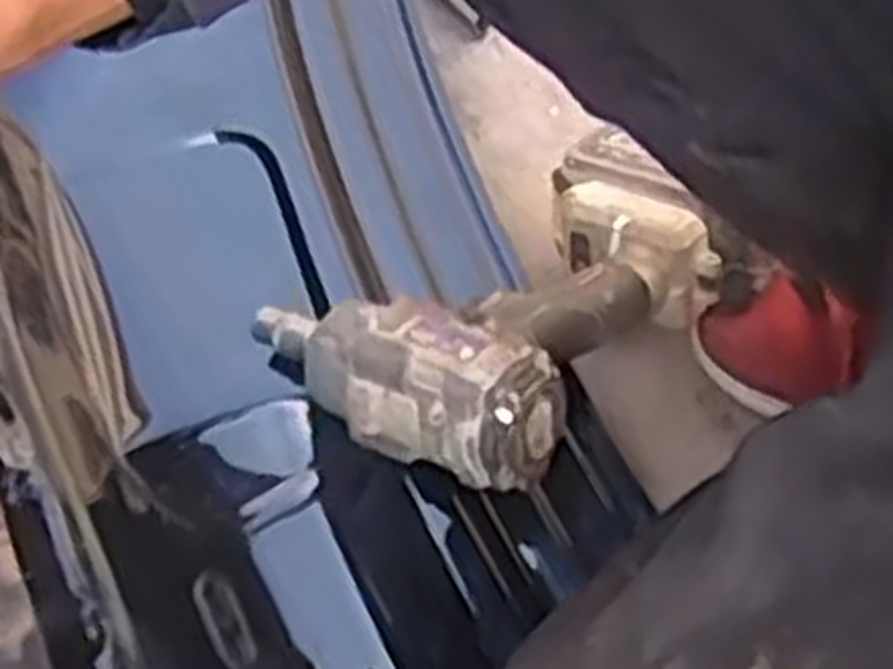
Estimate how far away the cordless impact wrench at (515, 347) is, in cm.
70.9
